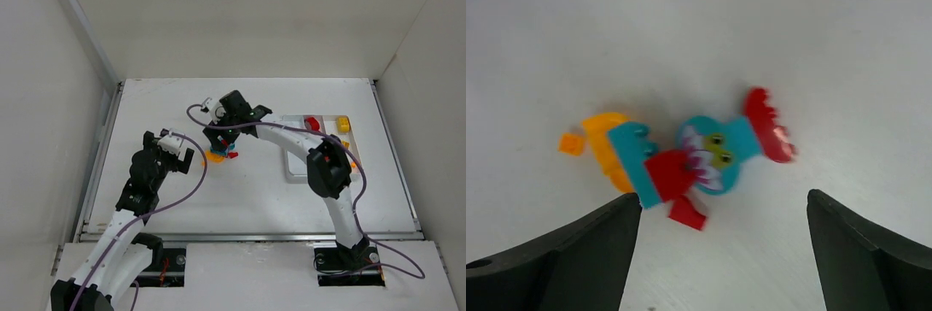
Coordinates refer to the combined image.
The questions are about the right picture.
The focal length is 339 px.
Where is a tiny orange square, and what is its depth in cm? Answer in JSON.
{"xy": [569, 142], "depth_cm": 28.2}
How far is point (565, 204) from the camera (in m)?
0.294
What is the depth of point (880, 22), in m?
0.279
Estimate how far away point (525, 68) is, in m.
0.287
